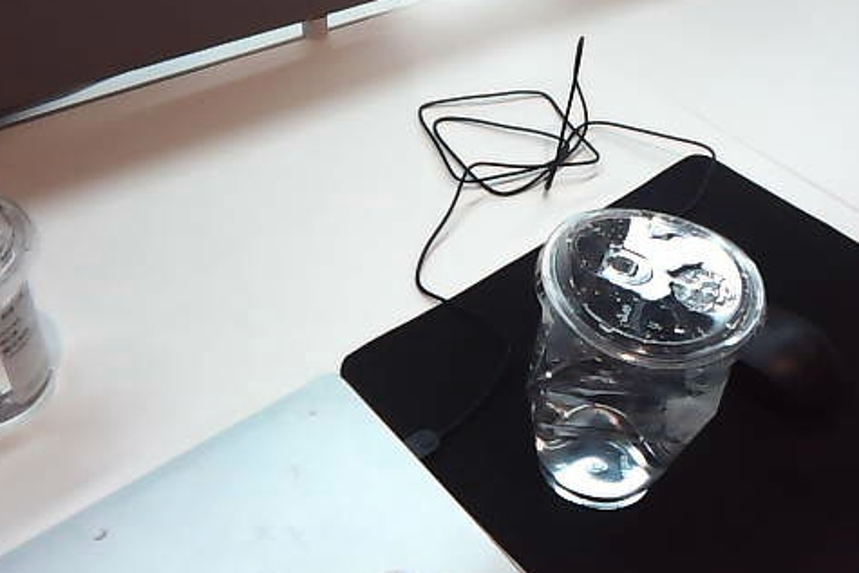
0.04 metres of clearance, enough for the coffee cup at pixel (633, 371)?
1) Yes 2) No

2

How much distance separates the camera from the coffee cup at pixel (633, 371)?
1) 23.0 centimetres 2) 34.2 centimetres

2

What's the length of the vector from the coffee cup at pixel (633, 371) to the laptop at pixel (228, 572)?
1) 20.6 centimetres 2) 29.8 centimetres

1

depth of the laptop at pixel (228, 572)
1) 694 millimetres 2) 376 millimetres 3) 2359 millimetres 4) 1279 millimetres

2

